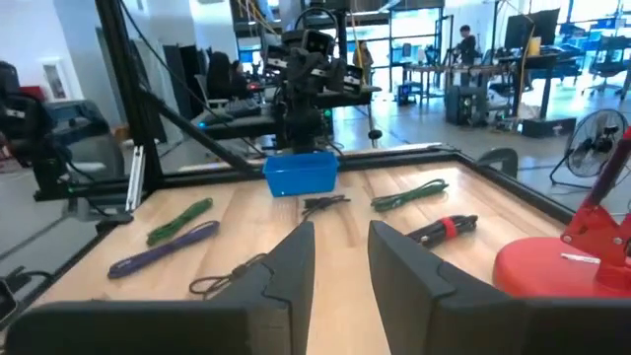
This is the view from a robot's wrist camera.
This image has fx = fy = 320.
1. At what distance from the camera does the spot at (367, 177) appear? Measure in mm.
~721 millimeters
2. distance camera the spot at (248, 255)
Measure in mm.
~454 millimeters
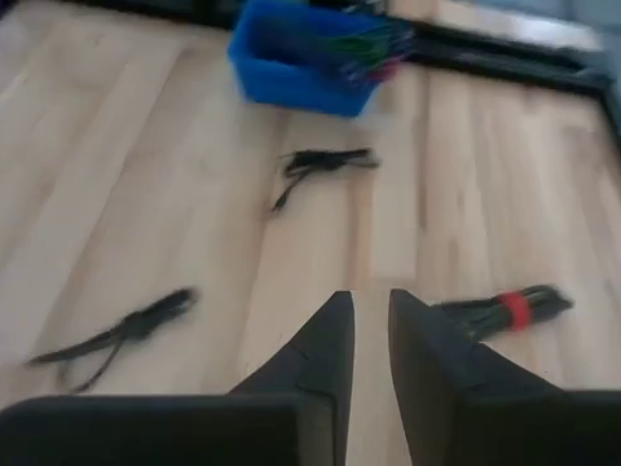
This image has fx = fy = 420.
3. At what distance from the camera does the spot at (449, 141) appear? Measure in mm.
~455 millimeters
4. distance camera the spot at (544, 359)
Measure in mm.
~327 millimeters
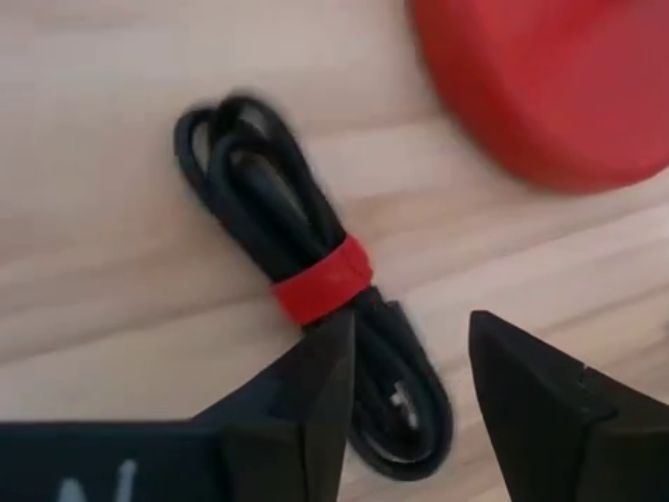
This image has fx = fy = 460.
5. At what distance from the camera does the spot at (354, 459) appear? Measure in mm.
~150 millimeters
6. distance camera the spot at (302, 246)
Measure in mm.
~130 millimeters
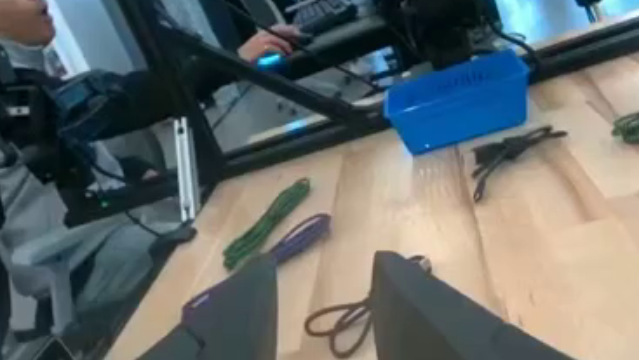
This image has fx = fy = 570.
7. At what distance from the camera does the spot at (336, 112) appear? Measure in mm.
~767 millimeters
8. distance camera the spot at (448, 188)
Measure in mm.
~544 millimeters
